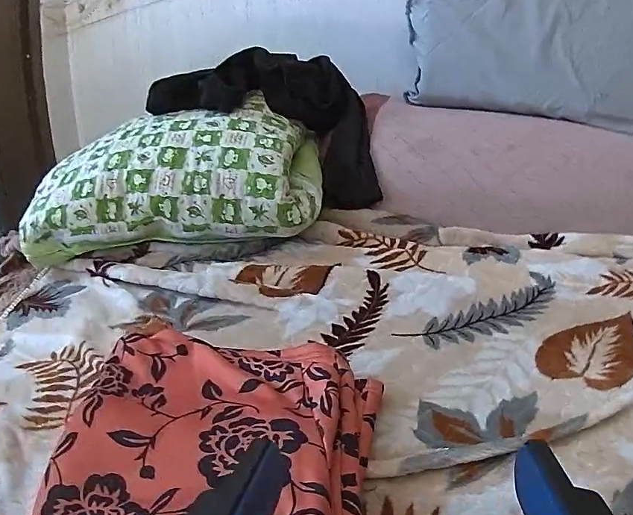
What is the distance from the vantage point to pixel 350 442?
0.32 meters

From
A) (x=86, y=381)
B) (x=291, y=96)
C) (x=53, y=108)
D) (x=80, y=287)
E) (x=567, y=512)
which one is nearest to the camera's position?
(x=567, y=512)

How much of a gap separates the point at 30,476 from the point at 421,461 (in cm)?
34.4

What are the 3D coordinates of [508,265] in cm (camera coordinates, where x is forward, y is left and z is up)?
(60.0, -26.5, -0.7)

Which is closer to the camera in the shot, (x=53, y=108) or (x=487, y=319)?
(x=487, y=319)

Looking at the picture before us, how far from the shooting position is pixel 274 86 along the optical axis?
758 millimetres

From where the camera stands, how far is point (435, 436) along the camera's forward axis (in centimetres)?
35.7

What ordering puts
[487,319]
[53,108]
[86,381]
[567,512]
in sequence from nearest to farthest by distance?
1. [567,512]
2. [86,381]
3. [487,319]
4. [53,108]

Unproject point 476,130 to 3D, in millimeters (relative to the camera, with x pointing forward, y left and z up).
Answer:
(710, -256, 217)

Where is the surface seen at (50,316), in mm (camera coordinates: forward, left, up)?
(582, 390, -69)

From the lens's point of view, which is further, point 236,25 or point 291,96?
point 236,25

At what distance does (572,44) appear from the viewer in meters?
0.67

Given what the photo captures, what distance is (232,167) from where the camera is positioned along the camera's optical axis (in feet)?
2.10

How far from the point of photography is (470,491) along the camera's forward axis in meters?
0.30

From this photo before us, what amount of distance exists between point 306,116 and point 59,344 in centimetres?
52.5

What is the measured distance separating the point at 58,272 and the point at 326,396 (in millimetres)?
577

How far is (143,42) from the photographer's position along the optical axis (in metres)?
1.05

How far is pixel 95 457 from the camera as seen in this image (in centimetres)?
27.8

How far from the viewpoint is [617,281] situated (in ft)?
1.79

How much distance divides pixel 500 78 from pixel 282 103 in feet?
1.26

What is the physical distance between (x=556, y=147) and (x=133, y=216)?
67.0cm

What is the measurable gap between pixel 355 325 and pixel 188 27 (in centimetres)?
89.4

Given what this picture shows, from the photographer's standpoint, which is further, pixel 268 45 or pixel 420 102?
pixel 268 45
